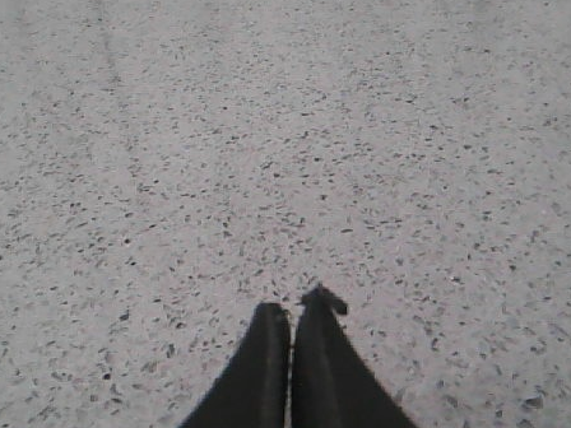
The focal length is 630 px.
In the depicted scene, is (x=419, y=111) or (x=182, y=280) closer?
(x=182, y=280)

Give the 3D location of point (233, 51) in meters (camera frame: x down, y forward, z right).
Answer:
(-0.083, 0.316, -0.026)

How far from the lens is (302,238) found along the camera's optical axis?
201mm

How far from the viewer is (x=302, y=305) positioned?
0.579ft

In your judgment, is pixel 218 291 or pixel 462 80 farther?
pixel 462 80

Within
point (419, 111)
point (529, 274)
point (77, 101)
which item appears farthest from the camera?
point (77, 101)

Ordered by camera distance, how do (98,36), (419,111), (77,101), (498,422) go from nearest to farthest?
(498,422) → (419,111) → (77,101) → (98,36)

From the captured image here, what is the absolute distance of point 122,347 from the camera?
0.573ft

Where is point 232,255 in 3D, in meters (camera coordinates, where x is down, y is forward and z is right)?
(0.013, 0.198, -0.017)

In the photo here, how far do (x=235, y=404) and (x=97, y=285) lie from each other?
12.3 cm

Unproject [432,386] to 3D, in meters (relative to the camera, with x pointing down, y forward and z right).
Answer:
(0.042, 0.156, 0.036)

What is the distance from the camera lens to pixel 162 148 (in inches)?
9.85

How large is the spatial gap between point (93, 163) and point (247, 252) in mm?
86

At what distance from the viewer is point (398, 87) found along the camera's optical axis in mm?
272

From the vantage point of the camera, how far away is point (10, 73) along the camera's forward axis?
0.320 meters

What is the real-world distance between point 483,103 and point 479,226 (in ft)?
0.255

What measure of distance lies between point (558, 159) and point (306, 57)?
0.132 m

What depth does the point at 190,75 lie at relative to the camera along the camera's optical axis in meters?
0.300

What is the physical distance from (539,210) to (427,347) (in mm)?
67

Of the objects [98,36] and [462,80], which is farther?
[98,36]

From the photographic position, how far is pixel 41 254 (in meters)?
0.207

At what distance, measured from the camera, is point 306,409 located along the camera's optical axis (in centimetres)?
9.3

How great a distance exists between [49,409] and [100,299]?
36 mm
